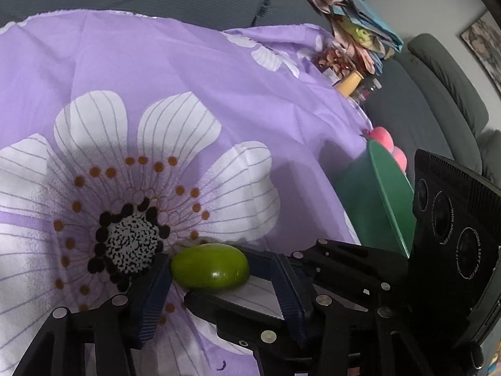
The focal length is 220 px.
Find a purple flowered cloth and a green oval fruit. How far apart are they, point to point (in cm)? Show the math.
Purple flowered cloth: at (104, 140), depth ≈ 11.2 cm
Green oval fruit: at (213, 266), depth ≈ 11.0 cm
Difference in the image plane ≈ 9.6 cm
Depth difference = 11.2 - 11.0 = 0.2 cm
Distance = √(difference in the image plane² + depth difference²) = √(9.6² + 0.2²) = 9.6 cm
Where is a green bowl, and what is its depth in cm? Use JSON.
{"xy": [375, 193], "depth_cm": 17.3}
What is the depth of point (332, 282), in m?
0.12
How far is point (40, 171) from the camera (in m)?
0.08
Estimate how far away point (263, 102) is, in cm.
24.8
